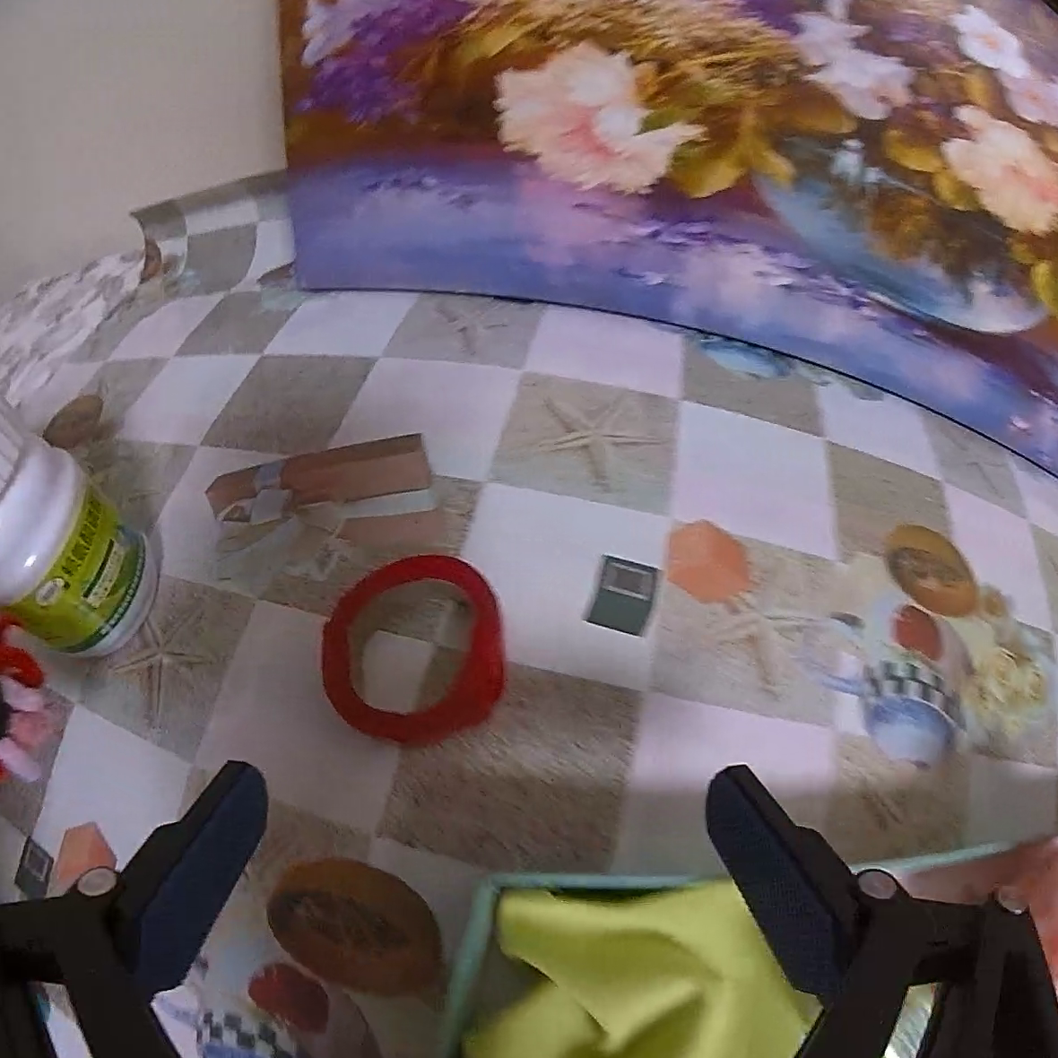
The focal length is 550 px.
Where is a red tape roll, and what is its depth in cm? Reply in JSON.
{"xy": [469, 701], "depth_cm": 14.7}
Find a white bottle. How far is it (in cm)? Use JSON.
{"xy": [30, 539], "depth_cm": 12.0}
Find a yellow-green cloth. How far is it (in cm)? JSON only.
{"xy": [663, 1020], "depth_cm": 10.1}
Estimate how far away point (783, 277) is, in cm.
18.7
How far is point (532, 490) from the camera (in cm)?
19.0
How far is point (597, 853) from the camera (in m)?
0.140
